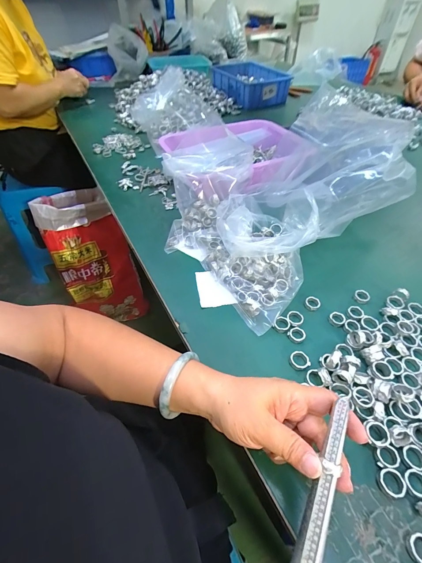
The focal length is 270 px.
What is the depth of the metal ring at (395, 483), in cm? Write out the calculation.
Opposite edges: (392, 468), (392, 498)
True size ≈ 2.7 cm
Size in the image = 498 - 468 = 30 px
Distance = focal length × true size / size in the image = 270 × 2.7 / 30 = 24.3 cm
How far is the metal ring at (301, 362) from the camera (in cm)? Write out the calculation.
Opposite edges: (289, 361), (310, 361)
True size ≈ 2.6 cm
Size in the image = 310 - 289 = 21 px
Distance = focal length × true size / size in the image = 270 × 2.6 / 21 = 33.4 cm
